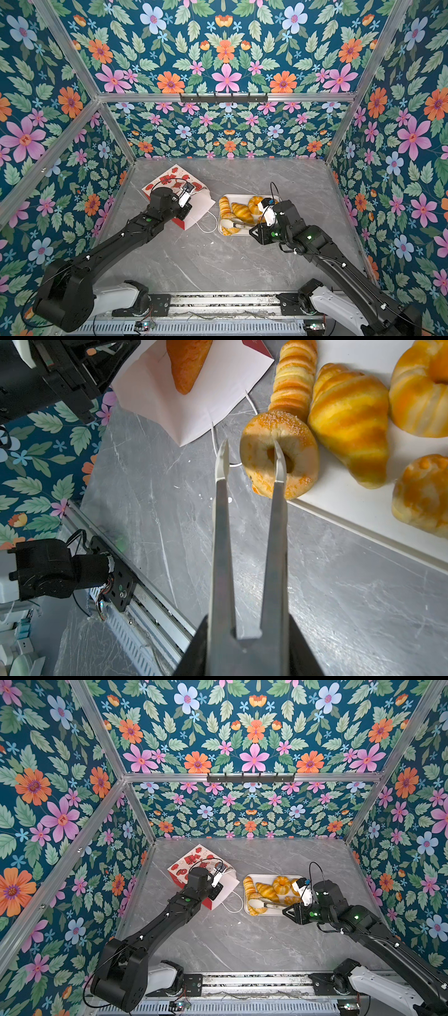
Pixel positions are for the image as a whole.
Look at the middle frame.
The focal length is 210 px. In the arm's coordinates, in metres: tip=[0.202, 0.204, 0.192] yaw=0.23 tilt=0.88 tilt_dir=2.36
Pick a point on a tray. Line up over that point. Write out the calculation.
Tray: pixel (343, 506)
Spot straight below the gripper: (329, 584)
Error right in the image ≈ 0.023 m
Error up in the image ≈ 0.082 m
Image right, in the arm's axes = (cos(yaw), sin(yaw)) = (cos(0.23), sin(0.23)) = (0.974, 0.228)
Image up, in the arm's axes = (-sin(yaw), cos(yaw)) = (-0.228, 0.974)
Move = error right × image right + error up × image up = 0.023 × (0.974, 0.228) + 0.082 × (-0.228, 0.974) = (0.004, 0.085) m
Goal = tip + move = (0.202, 0.204) + (0.004, 0.085) = (0.206, 0.289) m
Length of the move = √(0.004² + 0.085²) = 0.085 m
Already lined up (within 0.02 m)? 0.085 ≥ 0.02, so no
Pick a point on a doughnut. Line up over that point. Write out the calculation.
Doughnut: pixel (300, 443)
Spot straight below the gripper: (329, 584)
Error right in the image ≈ -0.003 m
Error up in the image ≈ 0.135 m
Image right, in the arm's axes = (cos(yaw), sin(yaw)) = (cos(0.23), sin(0.23)) = (0.974, 0.228)
Image up, in the arm's axes = (-sin(yaw), cos(yaw)) = (-0.228, 0.974)
Move = error right × image right + error up × image up = -0.003 × (0.974, 0.228) + 0.135 × (-0.228, 0.974) = (-0.034, 0.131) m
Goal = tip + move = (0.202, 0.204) + (-0.034, 0.131) = (0.168, 0.335) m
Length of the move = √((-0.034)² + 0.131²) = 0.135 m
Already lined up (within 0.02 m)? 0.135 ≥ 0.02, so no
